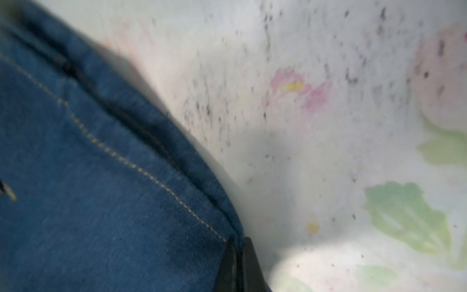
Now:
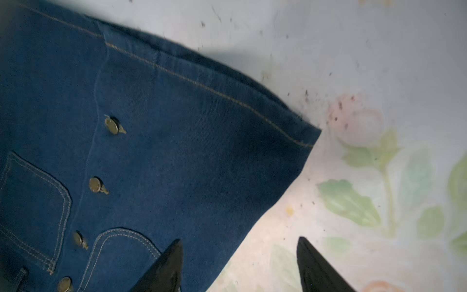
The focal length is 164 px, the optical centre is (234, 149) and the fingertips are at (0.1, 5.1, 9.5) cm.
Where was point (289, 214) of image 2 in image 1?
[312, 231]
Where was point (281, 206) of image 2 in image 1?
[301, 220]
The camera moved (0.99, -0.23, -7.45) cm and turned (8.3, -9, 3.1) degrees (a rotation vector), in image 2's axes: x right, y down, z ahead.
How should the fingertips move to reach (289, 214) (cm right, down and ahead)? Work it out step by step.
Same point in image 1: (312, 231)
Lens distortion: small
With the camera's turn undone = (312, 231) rotated by (-8.3, 9, -3.1) degrees = (362, 268)
Disparity in x = 362 − 289 = 73 px
Pixels from centre = 362 − 234 = 128 px
Depth = (focal length × move right − pixels from centre × move ahead) ÷ disparity = (164 × 0.99 − 128 × (-7.45)) ÷ 73 = (162.36 − (-953.6)) ÷ 73 = 1115.96 ÷ 73 = 15.3 cm
Right of the camera ≈ 5.2 cm
Down from the camera ≈ 5.6 cm
Offset = (right, down, depth) − fingertips = (5.2, 5.6, 15.3) − (0.1, 5.1, 9.5) = (5.1, 0.5, 5.8) cm
Between the fingers? no
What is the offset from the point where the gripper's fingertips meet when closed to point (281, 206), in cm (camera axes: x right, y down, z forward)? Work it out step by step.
Same point in image 1: (301, 220)
Lens distortion: small
With the camera's turn undone = (301, 220) rotated by (-8.3, 9, -3.1) degrees = (346, 253)
Disparity in x = 346 − 281 = 65 px
Pixels from centre = 346 − 234 = 112 px
Depth = (focal length × move right − pixels from centre × move ahead) ÷ disparity = (164 × 0.99 − 112 × (-7.45)) ÷ 65 = (162.36 − (-834.4)) ÷ 65 = 996.76 ÷ 65 = 15.3 cm
Right of the camera ≈ 4.4 cm
Down from the camera ≈ 4.9 cm
Offset = (right, down, depth) − fingertips = (4.4, 4.9, 15.3) − (0.1, 5.1, 9.5) = (4.3, -0.2, 5.8) cm
Between the fingers? no
